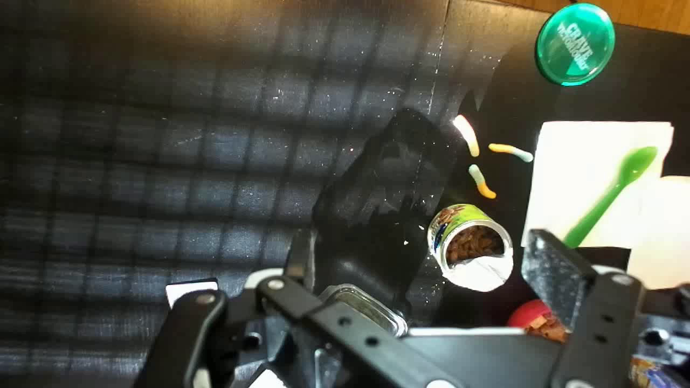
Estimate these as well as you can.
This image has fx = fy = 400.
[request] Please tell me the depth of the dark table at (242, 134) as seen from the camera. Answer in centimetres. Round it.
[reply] Around 47 centimetres.
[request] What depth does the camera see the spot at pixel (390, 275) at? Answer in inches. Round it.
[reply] Around 21 inches.
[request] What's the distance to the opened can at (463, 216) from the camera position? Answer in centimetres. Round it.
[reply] Around 46 centimetres.
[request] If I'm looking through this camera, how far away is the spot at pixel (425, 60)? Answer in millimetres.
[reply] Around 449 millimetres.
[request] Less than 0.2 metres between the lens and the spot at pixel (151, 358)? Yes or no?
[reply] Yes.
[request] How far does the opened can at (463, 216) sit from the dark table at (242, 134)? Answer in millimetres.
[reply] Around 275 millimetres.
